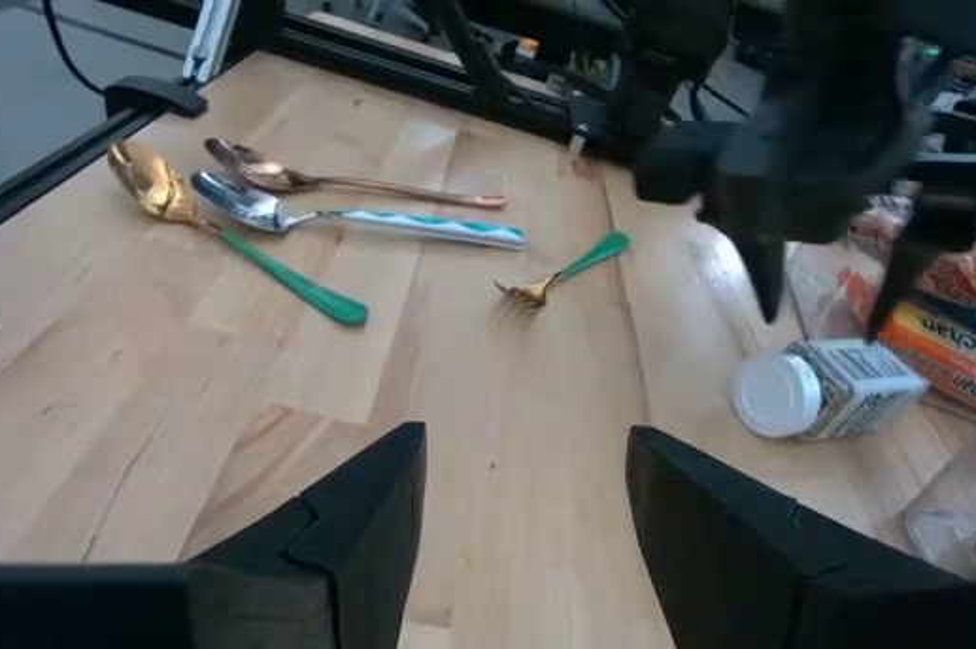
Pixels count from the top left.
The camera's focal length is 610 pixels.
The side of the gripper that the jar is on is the right.
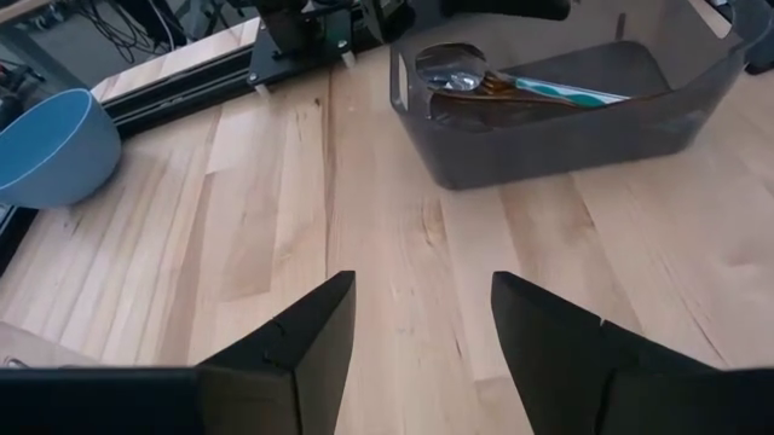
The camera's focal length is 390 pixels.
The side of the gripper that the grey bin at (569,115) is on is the right.
